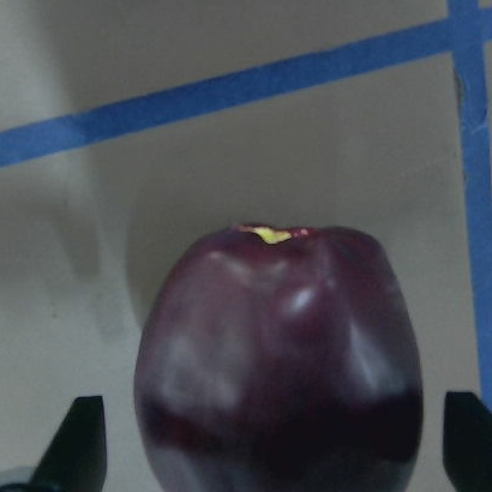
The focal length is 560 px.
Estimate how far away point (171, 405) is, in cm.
15.2
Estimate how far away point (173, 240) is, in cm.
17.7
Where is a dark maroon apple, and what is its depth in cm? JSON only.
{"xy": [279, 349], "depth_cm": 13.9}
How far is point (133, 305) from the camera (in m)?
0.182
